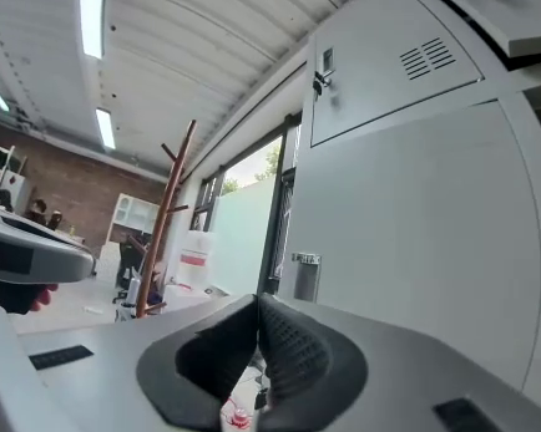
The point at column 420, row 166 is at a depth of 16.1 centimeters.
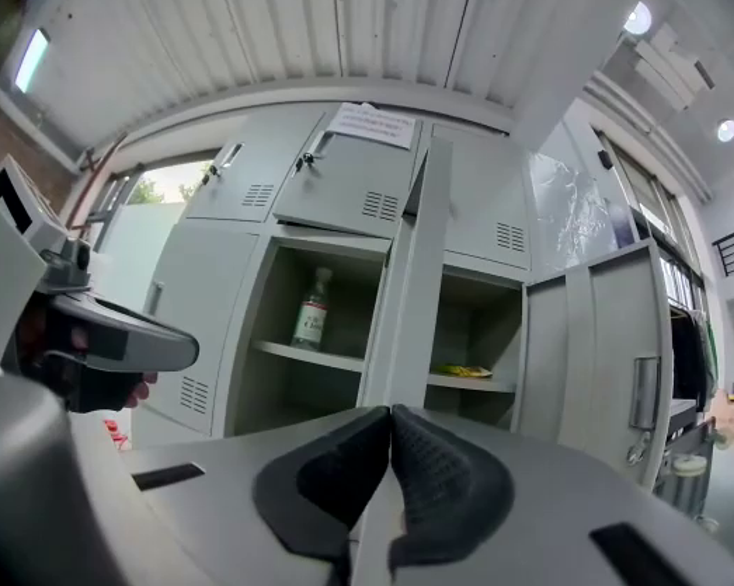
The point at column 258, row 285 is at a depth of 41.3 centimeters.
